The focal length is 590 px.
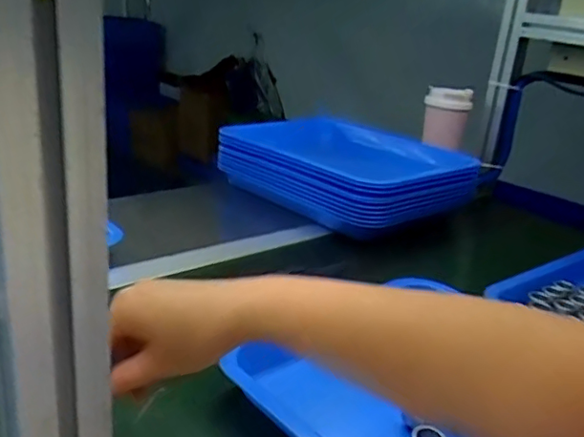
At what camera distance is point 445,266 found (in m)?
1.187

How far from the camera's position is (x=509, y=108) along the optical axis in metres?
1.093

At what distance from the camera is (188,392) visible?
0.455 metres

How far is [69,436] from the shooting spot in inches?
10.11

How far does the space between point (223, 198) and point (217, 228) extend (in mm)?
53

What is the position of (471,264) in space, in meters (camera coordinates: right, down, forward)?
(0.357, 0.092, 1.161)

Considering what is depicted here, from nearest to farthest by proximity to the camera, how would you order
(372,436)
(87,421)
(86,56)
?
(86,56) → (87,421) → (372,436)

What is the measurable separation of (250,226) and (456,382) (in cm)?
69.8

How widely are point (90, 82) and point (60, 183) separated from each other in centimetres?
3.9

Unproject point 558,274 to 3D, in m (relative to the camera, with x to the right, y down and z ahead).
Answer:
(0.332, 0.070, 0.727)

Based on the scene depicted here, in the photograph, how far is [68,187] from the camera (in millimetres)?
219

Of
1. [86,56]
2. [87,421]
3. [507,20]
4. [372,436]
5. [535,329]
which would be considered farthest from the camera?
[507,20]

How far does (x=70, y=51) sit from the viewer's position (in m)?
0.204

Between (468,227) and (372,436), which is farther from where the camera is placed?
(468,227)

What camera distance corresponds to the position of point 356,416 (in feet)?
1.474

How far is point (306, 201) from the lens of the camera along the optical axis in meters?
0.924

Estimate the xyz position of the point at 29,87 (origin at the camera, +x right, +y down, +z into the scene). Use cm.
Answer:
(-8.9, -4.5, 20.0)

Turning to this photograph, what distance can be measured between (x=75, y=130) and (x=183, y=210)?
78.5 centimetres

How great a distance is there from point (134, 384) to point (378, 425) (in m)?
0.192

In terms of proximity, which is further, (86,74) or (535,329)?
(535,329)

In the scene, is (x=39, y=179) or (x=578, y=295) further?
(x=578, y=295)

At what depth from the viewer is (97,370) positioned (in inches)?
10.03

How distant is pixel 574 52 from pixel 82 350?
1.001 m
